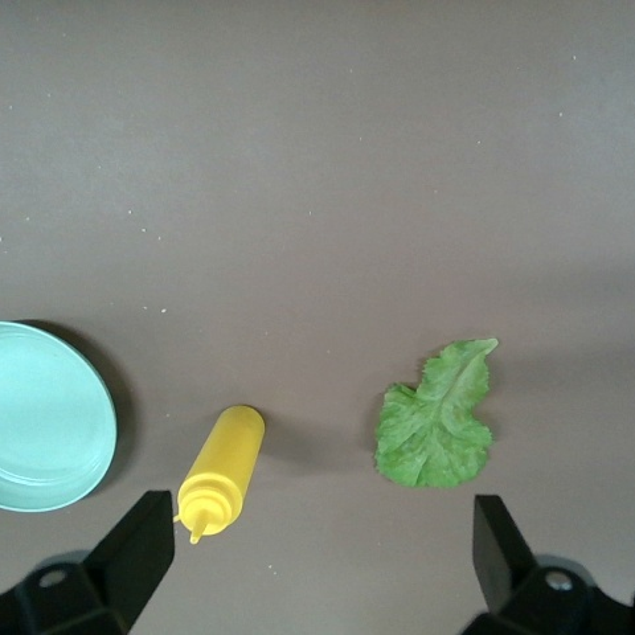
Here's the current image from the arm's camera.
If the lettuce leaf tows the yellow squeeze bottle at (213, 490) behind it, which way is the pair heading in the image, right or left?
Right.
Reading the image from its left edge, does the lettuce leaf come later than the yellow squeeze bottle at (213, 490)?
Yes.
